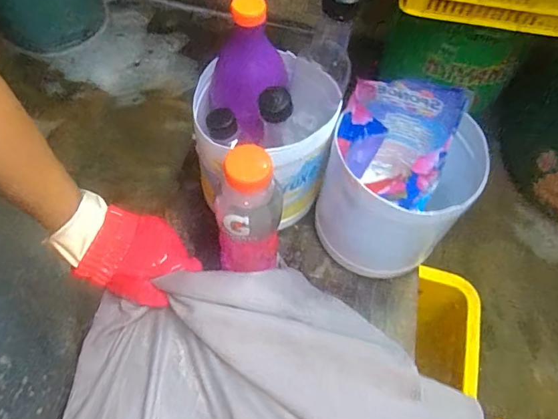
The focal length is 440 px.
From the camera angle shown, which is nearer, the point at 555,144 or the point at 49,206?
the point at 49,206

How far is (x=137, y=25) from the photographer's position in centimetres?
167.9

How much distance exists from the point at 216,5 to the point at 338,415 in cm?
158.9

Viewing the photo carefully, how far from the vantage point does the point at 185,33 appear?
164.2 cm

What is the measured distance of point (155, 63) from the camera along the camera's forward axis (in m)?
1.60

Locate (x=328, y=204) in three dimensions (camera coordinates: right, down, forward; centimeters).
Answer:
(5.5, -0.5, 49.2)

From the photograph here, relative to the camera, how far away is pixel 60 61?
5.197 ft

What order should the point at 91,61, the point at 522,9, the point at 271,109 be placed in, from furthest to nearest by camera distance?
the point at 91,61, the point at 522,9, the point at 271,109

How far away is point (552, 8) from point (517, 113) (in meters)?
0.30

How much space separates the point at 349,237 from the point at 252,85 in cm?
19.0

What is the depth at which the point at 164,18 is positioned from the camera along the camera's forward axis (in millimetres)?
1677

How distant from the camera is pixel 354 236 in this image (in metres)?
0.48

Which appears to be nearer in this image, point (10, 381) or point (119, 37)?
point (10, 381)

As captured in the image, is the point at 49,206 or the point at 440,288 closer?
the point at 49,206

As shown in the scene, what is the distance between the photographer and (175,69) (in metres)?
1.58

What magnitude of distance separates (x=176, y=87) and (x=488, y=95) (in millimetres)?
1000

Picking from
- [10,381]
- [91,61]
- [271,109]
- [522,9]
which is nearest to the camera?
[271,109]

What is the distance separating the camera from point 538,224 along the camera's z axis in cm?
129.6

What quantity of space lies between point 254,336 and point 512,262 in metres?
1.05

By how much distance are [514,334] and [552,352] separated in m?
0.10

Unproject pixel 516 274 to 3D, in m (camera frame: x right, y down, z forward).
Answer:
(0.670, 0.184, 1.251)

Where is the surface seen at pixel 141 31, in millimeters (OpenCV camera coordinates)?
(-519, -671, 1668)

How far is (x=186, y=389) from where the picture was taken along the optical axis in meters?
0.47
